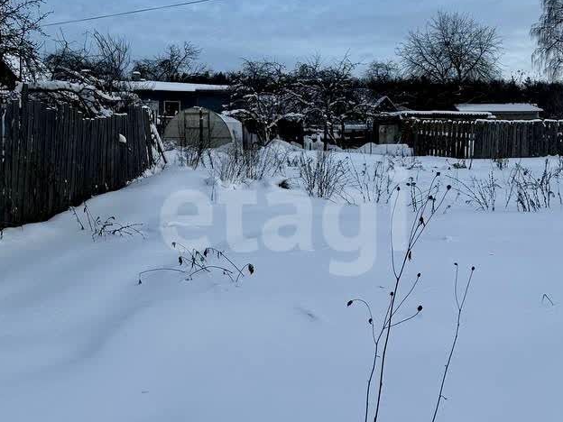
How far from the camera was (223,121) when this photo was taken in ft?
73.7

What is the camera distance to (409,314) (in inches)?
131

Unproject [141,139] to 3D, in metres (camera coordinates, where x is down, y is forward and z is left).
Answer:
(-1.02, 9.32, 1.99)

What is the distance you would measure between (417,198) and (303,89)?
17.7m

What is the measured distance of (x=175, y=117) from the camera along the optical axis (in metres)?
24.5

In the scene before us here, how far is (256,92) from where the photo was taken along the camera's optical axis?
966 inches

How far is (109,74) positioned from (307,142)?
11936 mm

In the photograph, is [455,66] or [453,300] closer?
[453,300]

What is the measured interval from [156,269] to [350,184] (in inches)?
177

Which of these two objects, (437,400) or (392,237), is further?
(392,237)

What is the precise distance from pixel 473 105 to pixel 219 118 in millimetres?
21758

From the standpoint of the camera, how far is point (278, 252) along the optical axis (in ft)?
14.4

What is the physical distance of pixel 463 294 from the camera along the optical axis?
352cm

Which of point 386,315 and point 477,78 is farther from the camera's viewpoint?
point 477,78

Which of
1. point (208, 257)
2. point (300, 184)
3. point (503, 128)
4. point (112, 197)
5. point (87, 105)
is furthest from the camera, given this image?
point (503, 128)

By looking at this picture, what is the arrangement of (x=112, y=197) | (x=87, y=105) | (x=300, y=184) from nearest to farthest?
(x=112, y=197)
(x=300, y=184)
(x=87, y=105)

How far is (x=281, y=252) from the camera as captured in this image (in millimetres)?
4363

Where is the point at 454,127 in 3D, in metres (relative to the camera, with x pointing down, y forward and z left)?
(-2.28, 17.83, -4.72)

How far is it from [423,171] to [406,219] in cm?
514

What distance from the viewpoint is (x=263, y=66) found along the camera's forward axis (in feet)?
83.5

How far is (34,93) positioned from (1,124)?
5.15 metres

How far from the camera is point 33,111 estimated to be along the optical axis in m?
5.75

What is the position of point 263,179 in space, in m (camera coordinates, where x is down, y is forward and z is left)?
(-0.39, 8.20, 0.23)
